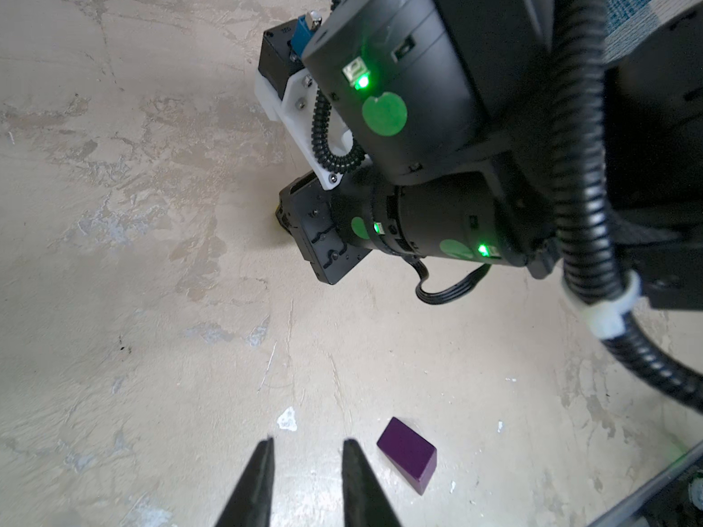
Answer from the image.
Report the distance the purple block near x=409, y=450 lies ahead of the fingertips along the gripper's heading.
Approximately 99 millimeters
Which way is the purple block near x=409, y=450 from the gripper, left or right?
Right
